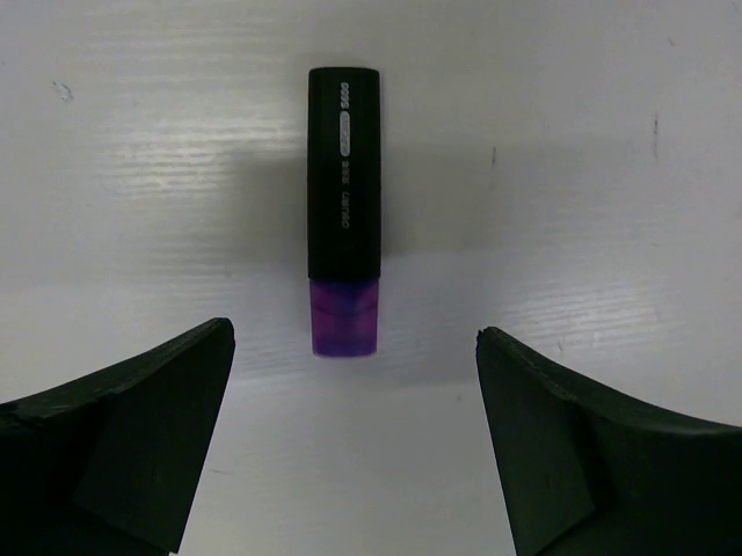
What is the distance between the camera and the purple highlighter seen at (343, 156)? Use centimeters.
Relative to the camera, the purple highlighter seen at (343, 156) sits at a depth of 15.7 cm.
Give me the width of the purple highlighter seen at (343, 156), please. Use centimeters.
The purple highlighter seen at (343, 156) is approximately 2.6 cm in width.
